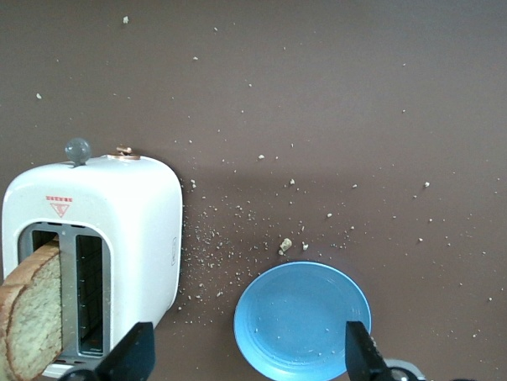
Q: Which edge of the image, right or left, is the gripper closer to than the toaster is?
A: Right.
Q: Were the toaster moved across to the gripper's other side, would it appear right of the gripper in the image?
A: Yes.
